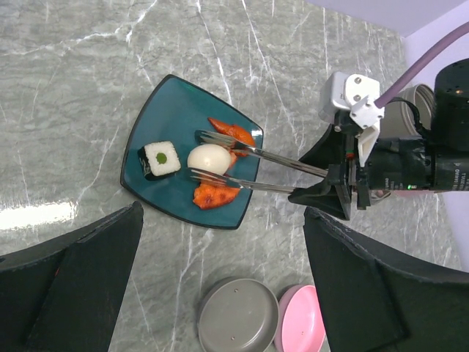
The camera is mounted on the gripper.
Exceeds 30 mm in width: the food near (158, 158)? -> Yes
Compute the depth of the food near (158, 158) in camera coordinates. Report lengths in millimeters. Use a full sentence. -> Relative to the camera, the food near (158, 158) sits at a depth of 347 mm.
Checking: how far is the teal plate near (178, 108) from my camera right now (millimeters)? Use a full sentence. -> As far as I can tell, the teal plate near (178, 108) is 394 mm from the camera.
